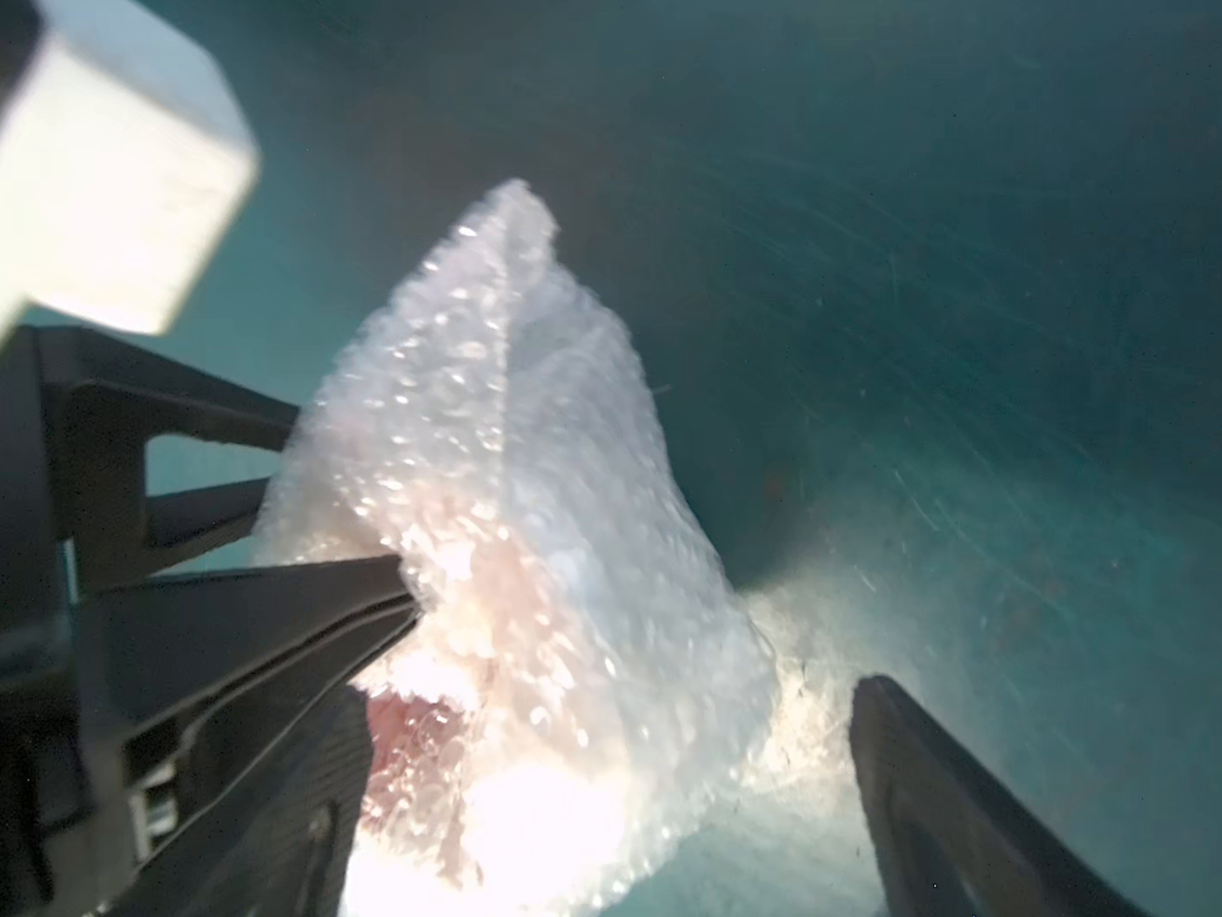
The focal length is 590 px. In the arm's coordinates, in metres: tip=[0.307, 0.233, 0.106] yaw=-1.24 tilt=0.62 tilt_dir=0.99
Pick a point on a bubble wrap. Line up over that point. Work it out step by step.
Bubble wrap: at (570, 773)
Going straight down, the gripper lands at: (716, 589)
Gap right in the picture: about -0.015 m
Gap up in the picture: about -0.019 m
Picture right, in the arm's axes = (cos(yaw), sin(yaw)) = (cos(-1.24), sin(-1.24)) = (0.325, -0.946)
Picture up, in the arm's axes = (-sin(yaw), cos(yaw)) = (0.946, 0.325)
Move = gap right * picture right + gap up * picture up = -0.015 * (0.325, -0.946) + (-0.019) * (0.946, 0.325) = (-0.023, 0.008) m
Goal = tip + move = (0.307, 0.233) + (-0.023, 0.008) = (0.284, 0.241) m
Distance to move = sqrt((-0.023)^2 + 0.008^2) = 0.024 m
Lined up to begin with (within 0.02 m)? 0.024 >= 0.02, so no
